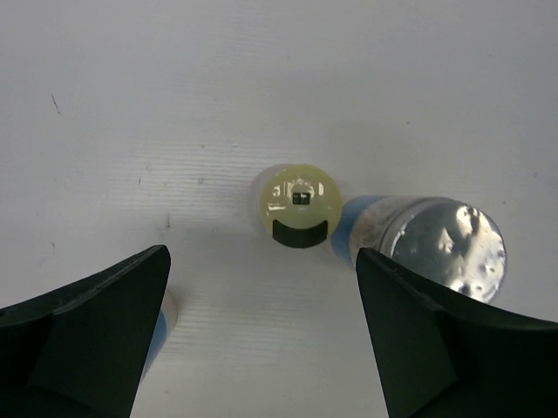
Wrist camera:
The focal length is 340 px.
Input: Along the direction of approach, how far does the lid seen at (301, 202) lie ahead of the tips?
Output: 4 centimeters.
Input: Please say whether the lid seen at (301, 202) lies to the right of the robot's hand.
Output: Yes.
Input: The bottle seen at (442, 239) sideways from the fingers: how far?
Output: Right: 8 centimeters.
